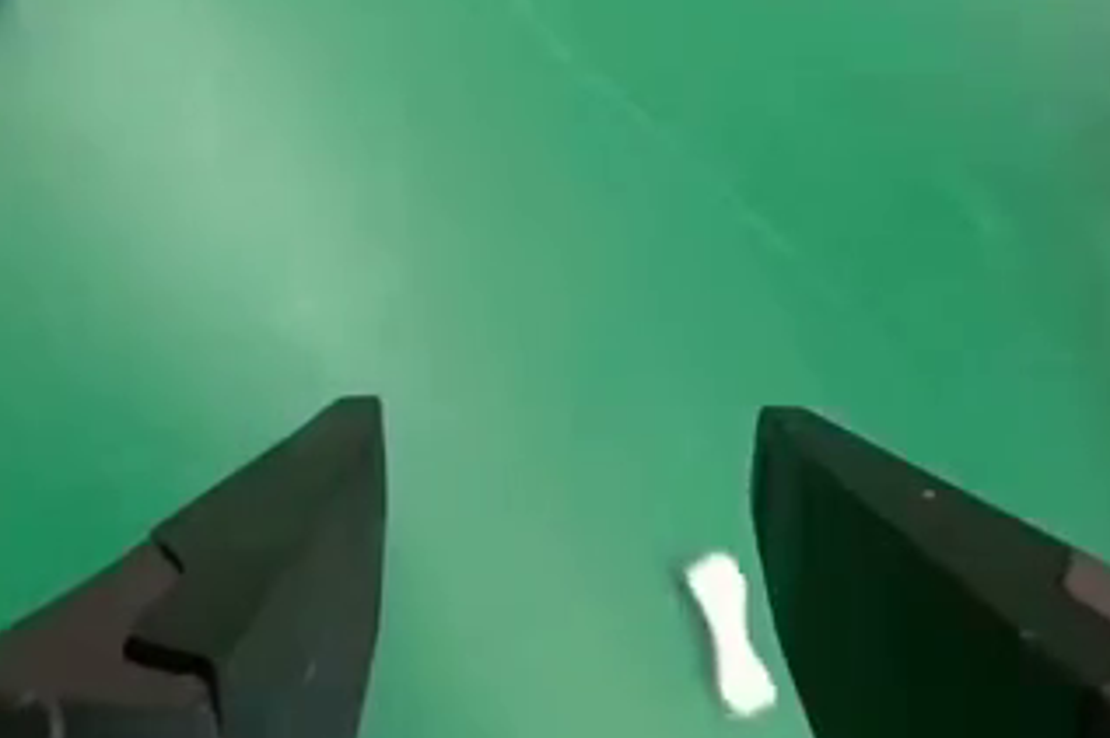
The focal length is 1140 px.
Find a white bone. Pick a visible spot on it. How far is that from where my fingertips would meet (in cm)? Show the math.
Where the fingertips would meet: pixel (587, 449), depth ≈ 10.9 cm
White bone: pixel (730, 631), depth ≈ 20.2 cm
Forward = object depth - fingertip depth = 20.2 - 10.9 = 9.3 cm
Right of the fingertips ≈ 3.4 cm
Down from the fingertips ≈ 4.8 cm
Straight-line distance = √(forward² + right² + down²) = √(9.3² + 3.4² + 4.8²) = 11.0 cm
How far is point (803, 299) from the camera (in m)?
0.22
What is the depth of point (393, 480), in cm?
18.4
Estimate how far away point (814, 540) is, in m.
0.09
